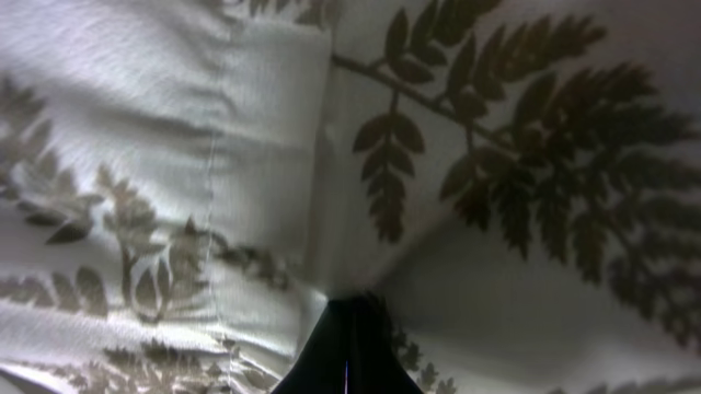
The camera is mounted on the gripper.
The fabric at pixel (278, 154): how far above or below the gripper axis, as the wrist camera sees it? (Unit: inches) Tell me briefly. Just 1.9 inches up.
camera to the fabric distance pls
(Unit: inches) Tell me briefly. 2.9 inches, roughly.
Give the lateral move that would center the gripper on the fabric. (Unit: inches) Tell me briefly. Should be 0.5 inches left.
